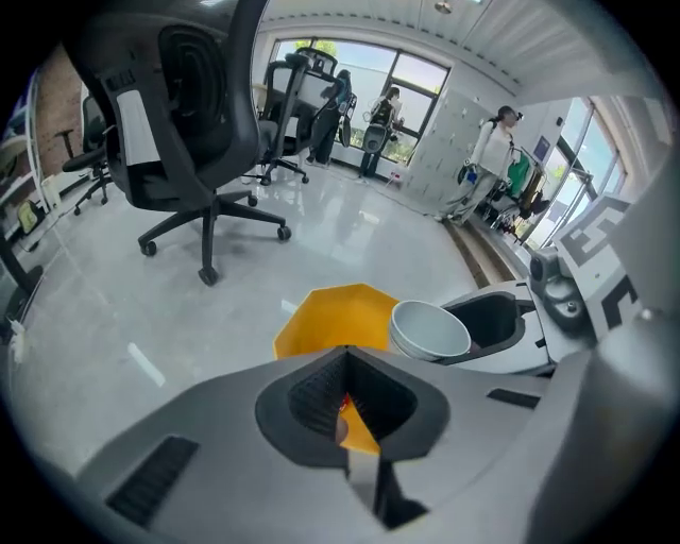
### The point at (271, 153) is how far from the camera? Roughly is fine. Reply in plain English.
From the lens, the point at (271, 153) is about 48 cm away.

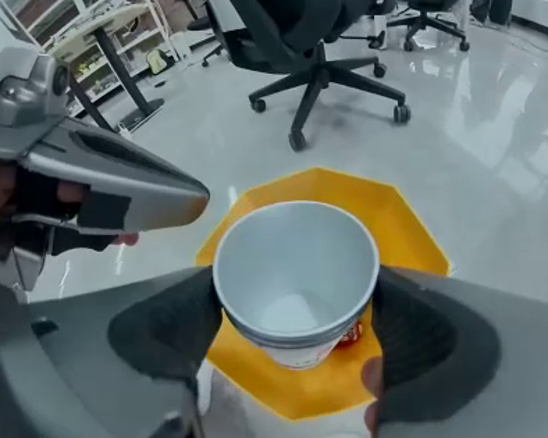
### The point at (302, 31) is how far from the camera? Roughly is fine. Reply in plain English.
From the lens, the point at (302, 31) is about 33 cm away.

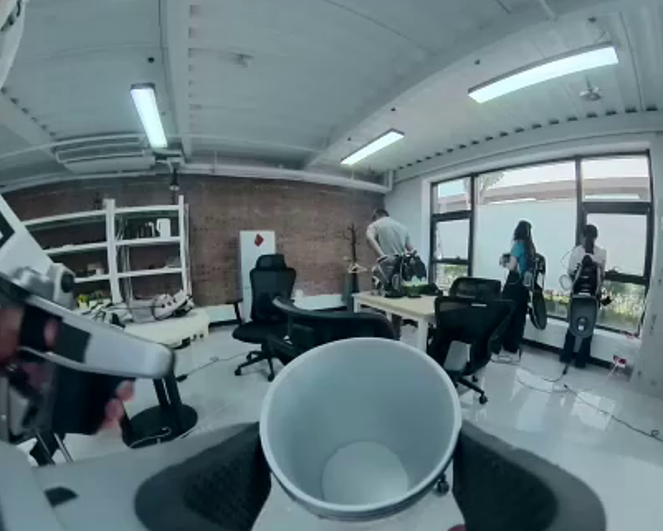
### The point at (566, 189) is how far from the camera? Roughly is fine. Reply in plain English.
From the lens, the point at (566, 189) is about 254 cm away.

